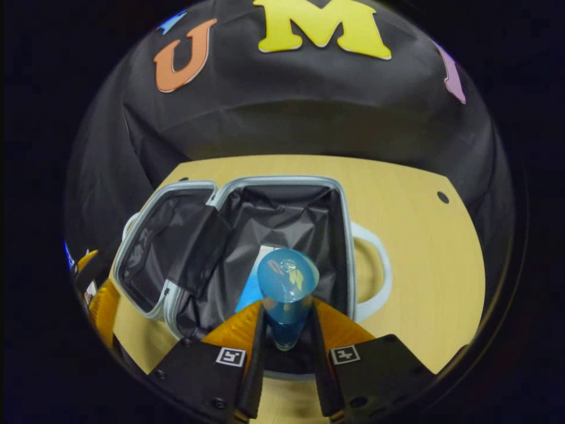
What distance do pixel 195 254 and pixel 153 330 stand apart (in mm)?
216

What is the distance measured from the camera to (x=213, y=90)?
418 mm

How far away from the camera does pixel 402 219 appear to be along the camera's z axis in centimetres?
32.2

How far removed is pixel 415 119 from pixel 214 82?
0.58m

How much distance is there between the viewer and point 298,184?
34.4 centimetres

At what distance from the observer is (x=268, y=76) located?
377 mm

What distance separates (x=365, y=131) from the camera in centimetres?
44.1

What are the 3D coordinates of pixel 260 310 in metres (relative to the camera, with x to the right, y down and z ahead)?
(-0.016, 0.079, 0.115)

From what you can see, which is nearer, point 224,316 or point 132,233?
point 224,316

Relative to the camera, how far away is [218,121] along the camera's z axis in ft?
1.69

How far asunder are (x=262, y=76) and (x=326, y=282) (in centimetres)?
56.1

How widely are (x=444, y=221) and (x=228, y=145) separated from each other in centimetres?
67.4

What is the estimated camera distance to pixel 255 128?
52.3 cm

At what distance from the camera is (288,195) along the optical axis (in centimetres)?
35.9

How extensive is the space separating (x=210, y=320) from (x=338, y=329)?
0.710 ft

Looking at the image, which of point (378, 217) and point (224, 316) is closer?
point (224, 316)

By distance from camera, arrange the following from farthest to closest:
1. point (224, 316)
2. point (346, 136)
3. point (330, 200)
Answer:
1. point (346, 136)
2. point (330, 200)
3. point (224, 316)

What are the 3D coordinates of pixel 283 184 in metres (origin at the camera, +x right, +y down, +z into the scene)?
(0.003, -0.059, 0.346)

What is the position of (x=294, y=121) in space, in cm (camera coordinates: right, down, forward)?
(3.3, -29.4, 47.5)

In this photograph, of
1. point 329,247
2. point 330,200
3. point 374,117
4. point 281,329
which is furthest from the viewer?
point 374,117

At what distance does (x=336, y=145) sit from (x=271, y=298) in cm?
52.8

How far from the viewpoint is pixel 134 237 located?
1.055 ft

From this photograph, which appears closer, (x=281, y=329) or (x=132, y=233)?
(x=281, y=329)
